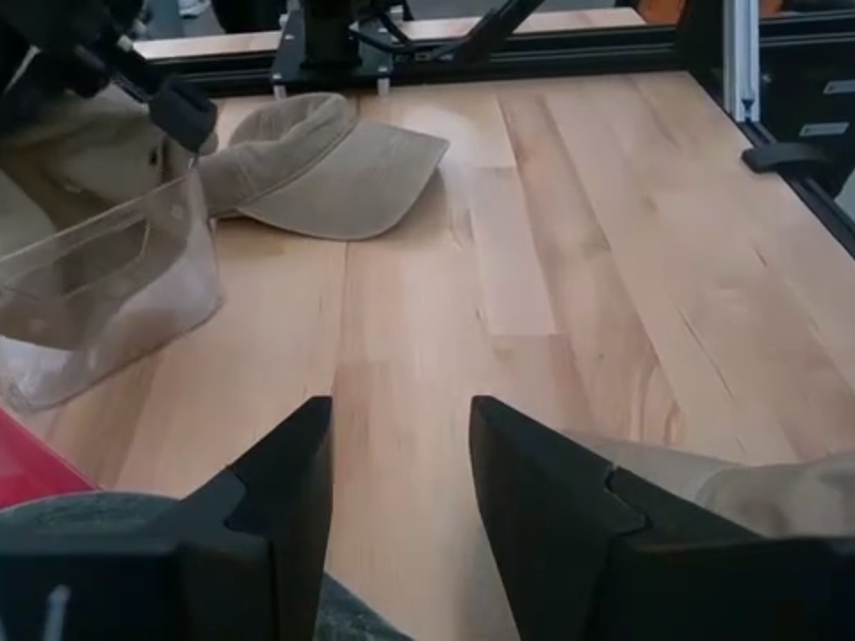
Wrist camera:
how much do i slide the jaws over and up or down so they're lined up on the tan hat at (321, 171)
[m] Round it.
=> The sideways and vertical offset from the gripper's axis to the tan hat at (321, 171) is 0.04m to the left and 0.01m up.
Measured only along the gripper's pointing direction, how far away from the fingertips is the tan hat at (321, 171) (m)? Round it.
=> The remaining forward travel before the fingers are even with the tan hat at (321, 171) is 0.38m.
